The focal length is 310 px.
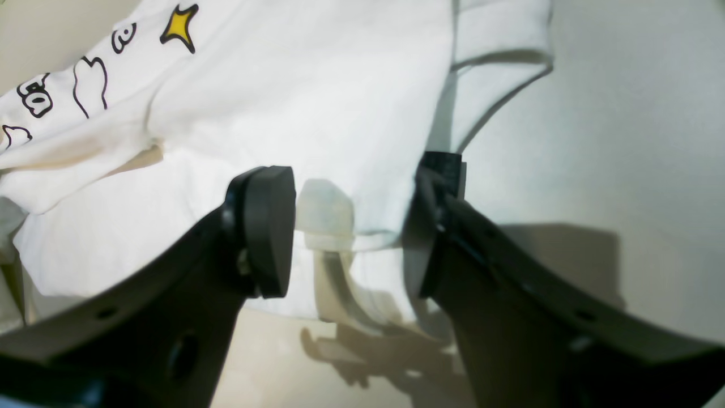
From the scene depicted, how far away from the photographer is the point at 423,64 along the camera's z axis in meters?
0.125

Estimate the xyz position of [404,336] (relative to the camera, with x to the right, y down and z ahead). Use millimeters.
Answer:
(18, 59, 139)

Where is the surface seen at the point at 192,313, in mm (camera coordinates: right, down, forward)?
(-37, 23, 66)

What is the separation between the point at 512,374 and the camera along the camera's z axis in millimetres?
63

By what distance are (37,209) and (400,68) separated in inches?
12.19

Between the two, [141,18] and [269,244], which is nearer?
[269,244]

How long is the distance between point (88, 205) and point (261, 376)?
7.18 inches

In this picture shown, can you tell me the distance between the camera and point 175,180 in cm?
19.2

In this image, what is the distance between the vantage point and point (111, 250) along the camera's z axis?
214mm

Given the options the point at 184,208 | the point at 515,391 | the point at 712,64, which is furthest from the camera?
the point at 184,208

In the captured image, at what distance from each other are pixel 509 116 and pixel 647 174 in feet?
0.164

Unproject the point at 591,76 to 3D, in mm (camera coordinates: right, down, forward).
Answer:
(84, -47, 113)

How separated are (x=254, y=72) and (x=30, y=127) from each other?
8.94 inches

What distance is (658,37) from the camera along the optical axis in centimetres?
10.5

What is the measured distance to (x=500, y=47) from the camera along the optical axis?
0.118 metres

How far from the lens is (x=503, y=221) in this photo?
4.86 inches

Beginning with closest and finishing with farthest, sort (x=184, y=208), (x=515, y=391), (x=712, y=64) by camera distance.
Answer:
1. (x=515, y=391)
2. (x=712, y=64)
3. (x=184, y=208)

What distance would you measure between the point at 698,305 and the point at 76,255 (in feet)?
1.149

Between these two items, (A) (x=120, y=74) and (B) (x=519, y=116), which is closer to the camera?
(B) (x=519, y=116)

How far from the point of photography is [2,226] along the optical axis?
0.262m

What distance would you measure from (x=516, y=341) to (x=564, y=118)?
0.306 feet

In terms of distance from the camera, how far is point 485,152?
0.126m

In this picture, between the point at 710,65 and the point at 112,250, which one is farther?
the point at 112,250
